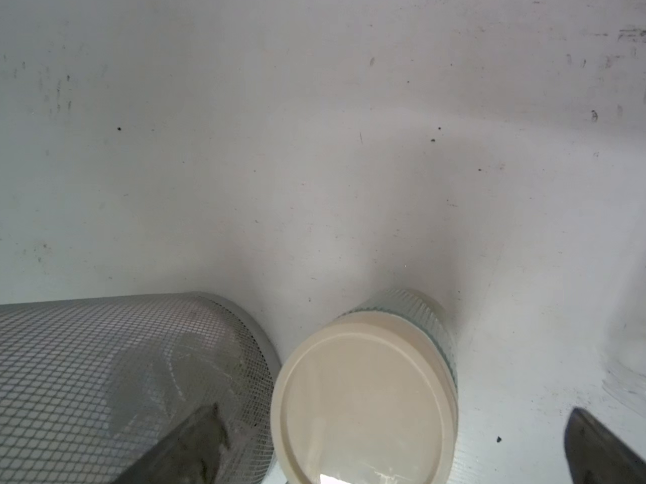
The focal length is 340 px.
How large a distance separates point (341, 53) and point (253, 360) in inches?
10.16

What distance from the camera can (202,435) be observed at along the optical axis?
0.097 meters

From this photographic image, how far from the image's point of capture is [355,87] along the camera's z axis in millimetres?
298

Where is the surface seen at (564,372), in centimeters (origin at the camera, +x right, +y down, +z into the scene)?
(18.4, 9.4, 22.8)

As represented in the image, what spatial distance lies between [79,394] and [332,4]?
0.320 metres

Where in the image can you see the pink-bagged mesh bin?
(102, 353)

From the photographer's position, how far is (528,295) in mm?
239

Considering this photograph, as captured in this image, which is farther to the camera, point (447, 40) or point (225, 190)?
point (225, 190)

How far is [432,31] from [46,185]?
1.399ft

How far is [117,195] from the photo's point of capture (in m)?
0.392

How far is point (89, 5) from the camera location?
0.414 meters

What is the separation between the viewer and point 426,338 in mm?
142

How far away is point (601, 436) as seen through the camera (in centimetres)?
6.9

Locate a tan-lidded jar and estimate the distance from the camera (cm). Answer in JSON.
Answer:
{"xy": [365, 421], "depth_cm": 13.9}

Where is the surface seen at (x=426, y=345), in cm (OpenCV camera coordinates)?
(4.4, 4.1, 13.7)

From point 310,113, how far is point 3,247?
0.375 m

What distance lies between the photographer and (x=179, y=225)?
363mm

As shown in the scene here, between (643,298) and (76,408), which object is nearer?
(76,408)

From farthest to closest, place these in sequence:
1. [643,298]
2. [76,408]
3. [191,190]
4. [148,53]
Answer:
[148,53]
[191,190]
[643,298]
[76,408]
